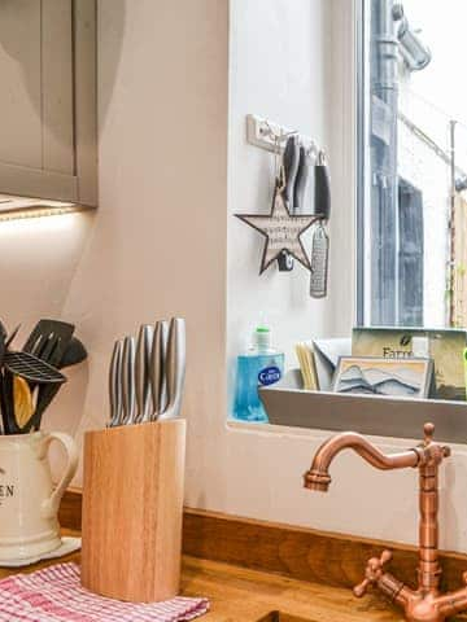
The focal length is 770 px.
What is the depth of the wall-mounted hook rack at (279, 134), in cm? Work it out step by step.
Edge pixels: (245, 121), (325, 154)
True size ≈ 15.1 cm
Size in pixels = sqrt((325 - 245)^2 + (154 - 121)^2) = 87 px
Distance from the camera = focal length * true size / size in pixels = 770 * 15.1 / 87 = 133.6 cm
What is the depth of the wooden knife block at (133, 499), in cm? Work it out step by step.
Edge pixels: (136, 424), (132, 602)
True size ≈ 24.6 cm
Size in pixels = sqrt((136 - 132)^2 + (602 - 424)^2) = 178 px
Distance from the camera = focal length * true size / size in pixels = 770 * 24.6 / 178 = 106.4 cm
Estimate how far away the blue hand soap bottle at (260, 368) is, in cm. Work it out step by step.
Edge pixels: (263, 325), (255, 422)
True size ≈ 16.5 cm
Size in pixels = sqrt((263 - 255)^2 + (422 - 325)^2) = 97 px
Distance from the camera = focal length * true size / size in pixels = 770 * 16.5 / 97 = 131.0 cm
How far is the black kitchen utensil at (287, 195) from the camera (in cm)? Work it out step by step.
Edge pixels: (290, 135), (284, 271)
True size ≈ 24.6 cm
Size in pixels = sqrt((290 - 284)^2 + (271 - 135)^2) = 136 px
Distance from the camera = focal length * true size / size in pixels = 770 * 24.6 / 136 = 139.3 cm
